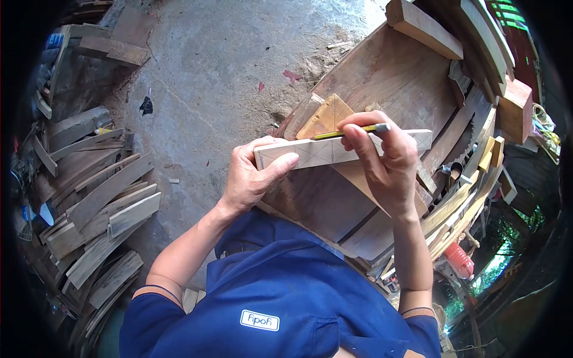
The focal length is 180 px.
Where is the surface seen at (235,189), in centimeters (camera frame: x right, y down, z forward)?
(-7.3, 1.1, 22.9)

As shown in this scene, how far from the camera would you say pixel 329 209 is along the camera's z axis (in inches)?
14.80

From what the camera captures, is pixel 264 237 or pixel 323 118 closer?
pixel 323 118

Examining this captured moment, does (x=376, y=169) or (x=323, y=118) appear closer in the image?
(x=376, y=169)

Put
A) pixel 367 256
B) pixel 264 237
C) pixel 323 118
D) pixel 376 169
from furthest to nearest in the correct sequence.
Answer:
1. pixel 367 256
2. pixel 264 237
3. pixel 323 118
4. pixel 376 169

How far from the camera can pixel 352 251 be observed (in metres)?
0.461

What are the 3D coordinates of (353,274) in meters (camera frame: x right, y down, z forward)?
(0.095, 0.145, 0.247)

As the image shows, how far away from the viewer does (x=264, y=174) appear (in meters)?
0.222

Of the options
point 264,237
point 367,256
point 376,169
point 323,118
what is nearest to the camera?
point 376,169

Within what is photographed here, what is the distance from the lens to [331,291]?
0.582 ft

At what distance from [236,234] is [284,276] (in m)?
0.177

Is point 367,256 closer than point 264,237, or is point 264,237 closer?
point 264,237

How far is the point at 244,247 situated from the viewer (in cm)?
31.0

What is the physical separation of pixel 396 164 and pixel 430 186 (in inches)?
13.49

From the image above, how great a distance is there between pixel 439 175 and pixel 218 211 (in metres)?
0.538

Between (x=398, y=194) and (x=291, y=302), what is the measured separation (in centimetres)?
15.4

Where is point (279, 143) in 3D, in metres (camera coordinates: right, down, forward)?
(-0.017, -0.049, 0.240)

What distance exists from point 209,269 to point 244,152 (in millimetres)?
223

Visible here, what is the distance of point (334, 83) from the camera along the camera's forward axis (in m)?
0.261

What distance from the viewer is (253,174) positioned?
0.228 meters

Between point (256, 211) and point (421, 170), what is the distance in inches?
14.76

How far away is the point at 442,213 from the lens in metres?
0.556

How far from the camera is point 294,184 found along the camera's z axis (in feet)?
1.100
